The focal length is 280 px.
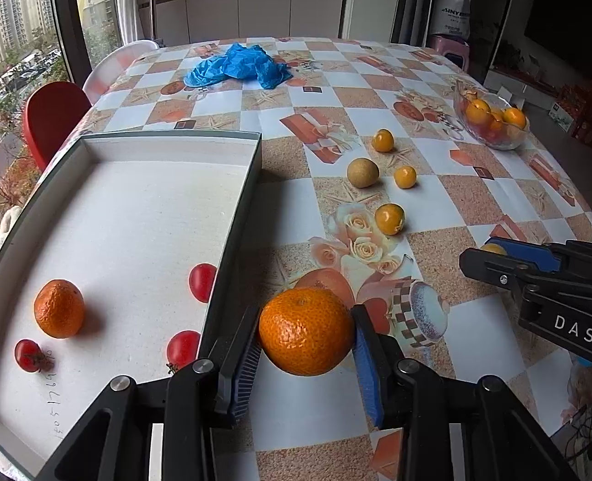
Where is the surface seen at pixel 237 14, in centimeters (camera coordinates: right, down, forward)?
(-33.4, -123.1, 115.6)

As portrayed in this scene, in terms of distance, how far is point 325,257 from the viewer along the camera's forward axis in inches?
7.64

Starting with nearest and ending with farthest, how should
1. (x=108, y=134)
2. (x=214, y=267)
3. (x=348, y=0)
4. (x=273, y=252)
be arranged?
(x=214, y=267)
(x=273, y=252)
(x=108, y=134)
(x=348, y=0)

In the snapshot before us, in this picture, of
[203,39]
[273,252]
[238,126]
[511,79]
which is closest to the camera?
[273,252]

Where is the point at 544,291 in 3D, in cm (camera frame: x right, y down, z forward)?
(10.5, 2.2, 8.5)

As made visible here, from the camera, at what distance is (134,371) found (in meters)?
0.136

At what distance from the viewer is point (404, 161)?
10.37 inches

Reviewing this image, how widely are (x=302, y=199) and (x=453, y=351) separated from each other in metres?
0.160

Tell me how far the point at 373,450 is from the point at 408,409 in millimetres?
90

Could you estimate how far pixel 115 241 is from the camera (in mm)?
190

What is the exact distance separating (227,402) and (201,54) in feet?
1.955

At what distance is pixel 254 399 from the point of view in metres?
0.138

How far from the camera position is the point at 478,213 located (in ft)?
0.742

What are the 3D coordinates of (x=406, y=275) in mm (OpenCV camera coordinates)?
(78, 25, 188)

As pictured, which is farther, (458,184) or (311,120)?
(311,120)

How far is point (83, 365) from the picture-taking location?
5.17 inches

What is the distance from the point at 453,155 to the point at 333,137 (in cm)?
14.3

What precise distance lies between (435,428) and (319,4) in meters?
1.738

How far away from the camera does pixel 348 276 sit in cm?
18.6

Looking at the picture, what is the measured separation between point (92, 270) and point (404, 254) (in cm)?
23.7

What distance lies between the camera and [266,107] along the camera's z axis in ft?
1.035

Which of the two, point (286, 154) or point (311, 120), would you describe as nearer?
point (286, 154)

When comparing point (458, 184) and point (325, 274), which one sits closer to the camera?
point (325, 274)
